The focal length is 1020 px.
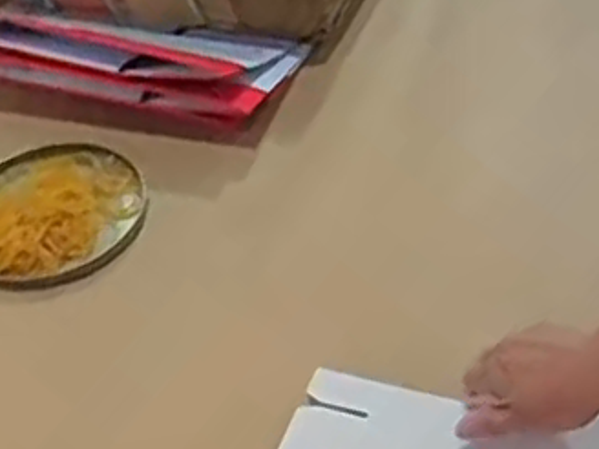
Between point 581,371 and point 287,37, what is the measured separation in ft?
2.030

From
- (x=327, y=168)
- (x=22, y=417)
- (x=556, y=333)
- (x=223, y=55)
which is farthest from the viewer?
(x=327, y=168)

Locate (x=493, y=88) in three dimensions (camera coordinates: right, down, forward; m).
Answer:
(0.231, -0.162, 1.200)

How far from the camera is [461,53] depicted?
1192 millimetres

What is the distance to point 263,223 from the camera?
1.368m

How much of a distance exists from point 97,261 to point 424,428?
14.47 inches

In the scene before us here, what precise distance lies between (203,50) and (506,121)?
382 mm

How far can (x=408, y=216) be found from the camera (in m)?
1.346

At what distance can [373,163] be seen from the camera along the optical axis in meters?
1.318

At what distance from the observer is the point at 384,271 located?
1396 millimetres

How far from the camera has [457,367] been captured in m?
1.418

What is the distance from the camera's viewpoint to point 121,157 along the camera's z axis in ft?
3.344

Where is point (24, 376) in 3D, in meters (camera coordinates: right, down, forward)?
(-0.240, 0.137, 0.947)

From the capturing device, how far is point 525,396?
63.6cm

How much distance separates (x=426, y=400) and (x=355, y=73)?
2.020 ft

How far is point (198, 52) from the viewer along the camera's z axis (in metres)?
1.045

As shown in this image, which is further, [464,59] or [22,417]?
[464,59]

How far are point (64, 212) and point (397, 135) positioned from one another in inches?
18.64

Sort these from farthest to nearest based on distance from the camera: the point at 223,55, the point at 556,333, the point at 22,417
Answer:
the point at 223,55 → the point at 22,417 → the point at 556,333

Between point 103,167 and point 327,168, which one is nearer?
point 103,167

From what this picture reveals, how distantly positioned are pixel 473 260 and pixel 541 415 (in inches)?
28.83

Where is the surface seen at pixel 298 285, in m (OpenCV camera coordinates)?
(0.000, 0.085, 1.421)

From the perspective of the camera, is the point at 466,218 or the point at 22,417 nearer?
the point at 22,417
